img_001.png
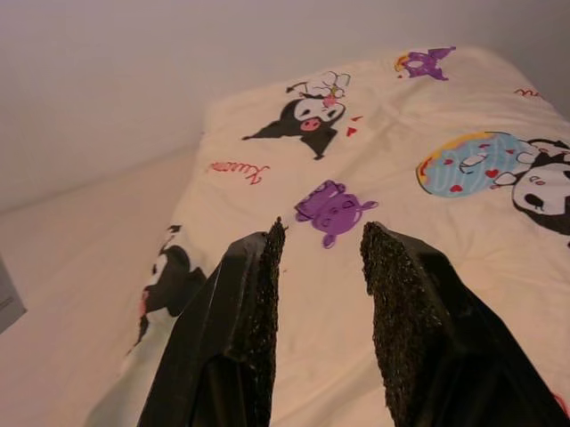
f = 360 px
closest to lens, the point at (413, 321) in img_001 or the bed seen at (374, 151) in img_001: point at (413, 321) in img_001
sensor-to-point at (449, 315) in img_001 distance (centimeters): 6
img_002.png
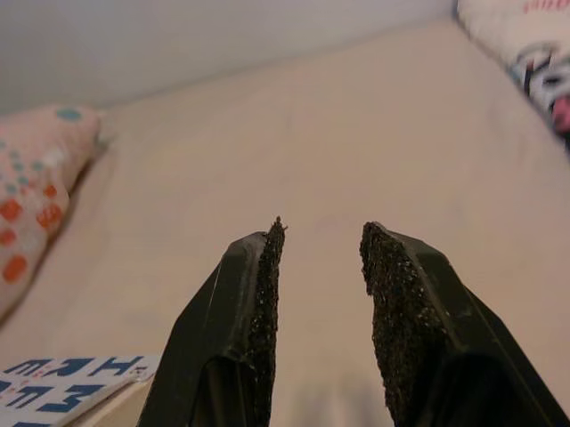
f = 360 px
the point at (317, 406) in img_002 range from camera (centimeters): 25
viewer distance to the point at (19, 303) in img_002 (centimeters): 45
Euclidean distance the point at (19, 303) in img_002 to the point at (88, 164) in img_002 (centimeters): 32
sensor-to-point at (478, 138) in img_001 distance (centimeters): 51
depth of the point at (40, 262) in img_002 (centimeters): 50
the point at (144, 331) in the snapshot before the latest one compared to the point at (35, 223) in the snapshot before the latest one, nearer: point at (144, 331) in the snapshot before the latest one
